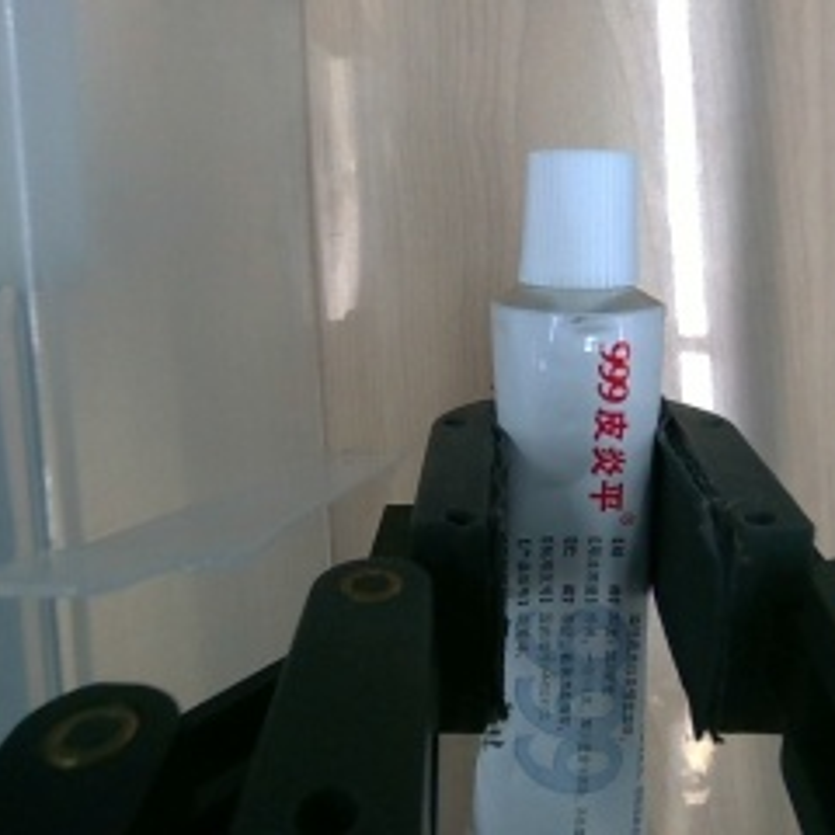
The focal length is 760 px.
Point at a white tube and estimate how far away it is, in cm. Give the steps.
Pixel: (575, 325)
Edge pixels: (510, 491), (646, 496)
Size in the image = sqrt((646 - 510)^2 + (496 - 491)^2) = 136 px
Real size: about 1.7 cm
Depth = focal length * real size / size in the image = 760 * 1.7 / 136 = 9.5 cm
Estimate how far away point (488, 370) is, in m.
0.157
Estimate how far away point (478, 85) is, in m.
0.154
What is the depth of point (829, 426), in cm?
15.7
